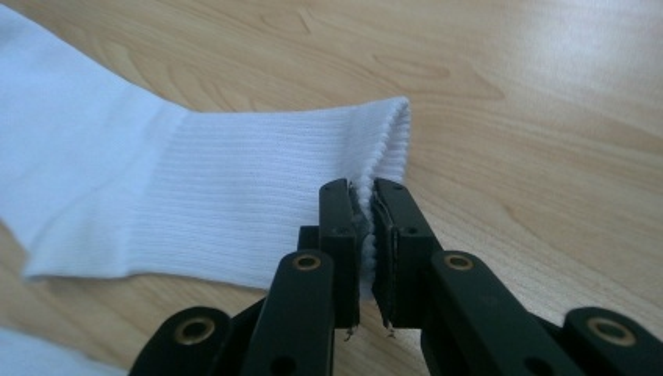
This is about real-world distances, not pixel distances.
Please estimate how far the point at (487,202) lies from the point at (58,19).
25.7 cm
Find a ribbed cuff and give the pixel. Answer NOT_FOUND if you can't see it.
(235,188)
What's the distance to the point at (387,243) from the camera position?
7.9 cm
